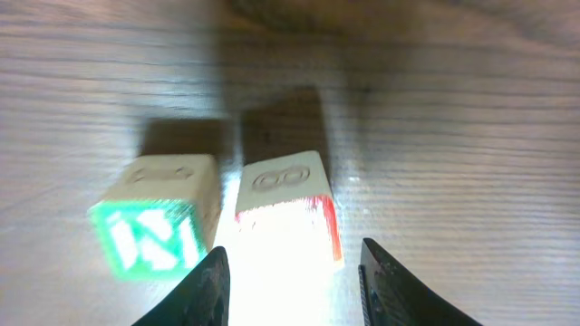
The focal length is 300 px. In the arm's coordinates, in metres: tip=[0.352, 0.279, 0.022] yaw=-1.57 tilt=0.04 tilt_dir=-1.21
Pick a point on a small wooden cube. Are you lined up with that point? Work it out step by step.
Small wooden cube: pixel (156, 212)
Spot straight below the gripper: (284, 214)
Offset right in the image ≈ -0.037 m
Offset up in the image ≈ 0.023 m
Image right, in the arm's axes = (cos(yaw), sin(yaw)) = (cos(-1.57), sin(-1.57)) = (0.001, -1.000)
Image up, in the arm's axes = (-sin(yaw), cos(yaw)) = (1.000, 0.001)
Move = offset right × image right + offset up × image up = -0.037 × (0.001, -1.000) + 0.023 × (1.000, 0.001) = (0.023, 0.037) m
Goal = tip + move = (0.352, 0.279) + (0.023, 0.037) = (0.375, 0.316) m
Distance to move = √(0.023² + 0.037²) = 0.044 m
Lined up (within 0.02 m)? 0.044 ≥ 0.02, so no
